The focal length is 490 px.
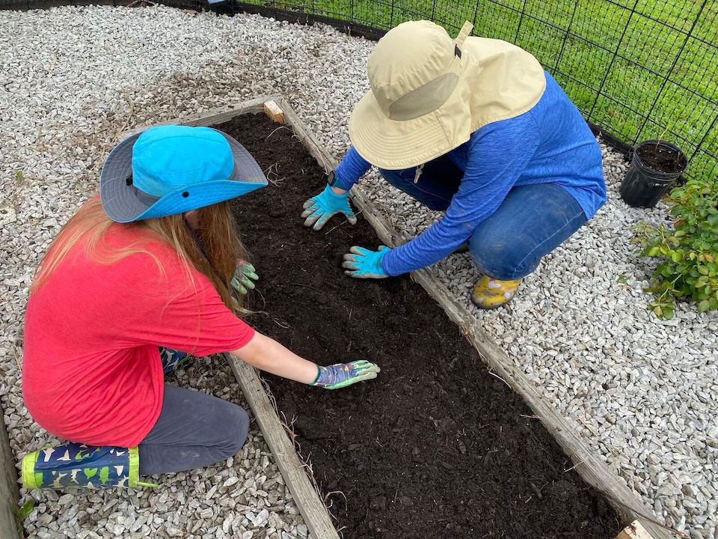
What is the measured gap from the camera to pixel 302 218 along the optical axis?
2.67 m

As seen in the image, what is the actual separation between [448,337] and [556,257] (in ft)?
2.91

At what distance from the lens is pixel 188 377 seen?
217 cm

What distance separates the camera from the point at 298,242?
2.57m

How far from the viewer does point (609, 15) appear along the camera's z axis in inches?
177

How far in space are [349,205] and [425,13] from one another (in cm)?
269

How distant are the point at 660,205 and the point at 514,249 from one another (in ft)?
4.97

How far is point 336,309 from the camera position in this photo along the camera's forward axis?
2316 mm

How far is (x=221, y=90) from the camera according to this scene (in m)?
3.66

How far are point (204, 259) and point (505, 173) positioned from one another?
1.13 metres

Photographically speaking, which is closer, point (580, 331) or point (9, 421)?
point (9, 421)

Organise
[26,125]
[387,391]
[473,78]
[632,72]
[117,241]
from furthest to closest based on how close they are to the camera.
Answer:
[632,72] → [26,125] → [387,391] → [473,78] → [117,241]

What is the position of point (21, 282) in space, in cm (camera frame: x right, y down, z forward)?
(-174, 7, 252)

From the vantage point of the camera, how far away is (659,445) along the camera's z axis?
2.02 meters

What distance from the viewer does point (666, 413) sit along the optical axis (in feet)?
6.97

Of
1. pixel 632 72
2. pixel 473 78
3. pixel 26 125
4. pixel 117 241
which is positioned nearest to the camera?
pixel 117 241

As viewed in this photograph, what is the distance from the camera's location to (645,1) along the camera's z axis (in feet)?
15.2

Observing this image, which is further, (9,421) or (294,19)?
(294,19)

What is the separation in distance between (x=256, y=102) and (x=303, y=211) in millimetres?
1035

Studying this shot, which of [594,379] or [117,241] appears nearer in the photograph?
[117,241]

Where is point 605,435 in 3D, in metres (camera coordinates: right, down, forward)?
(1.03, 0.69, 2.04)

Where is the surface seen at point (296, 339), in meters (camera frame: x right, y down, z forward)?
(-0.28, 0.32, 2.21)

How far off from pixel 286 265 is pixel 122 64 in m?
2.66
